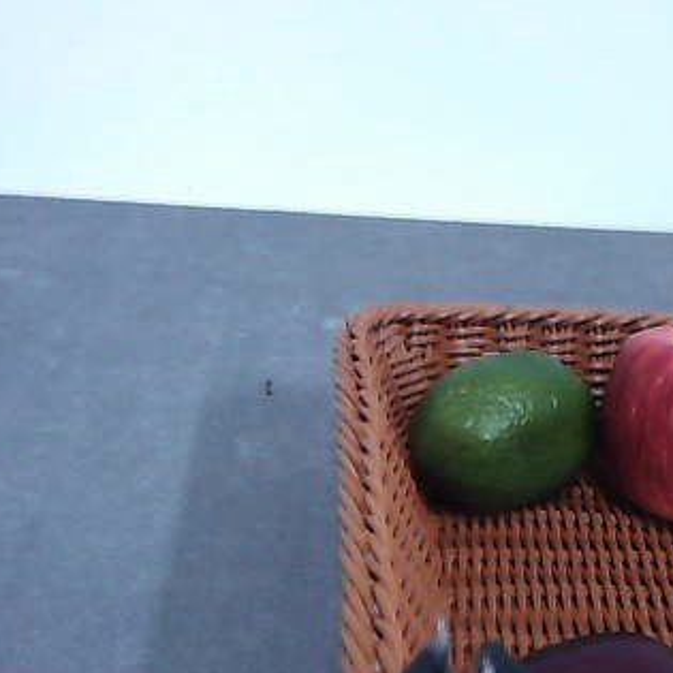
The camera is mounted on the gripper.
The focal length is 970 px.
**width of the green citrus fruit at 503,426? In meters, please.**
approx. 0.070 m

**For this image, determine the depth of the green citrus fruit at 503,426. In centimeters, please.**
approx. 34.3 cm

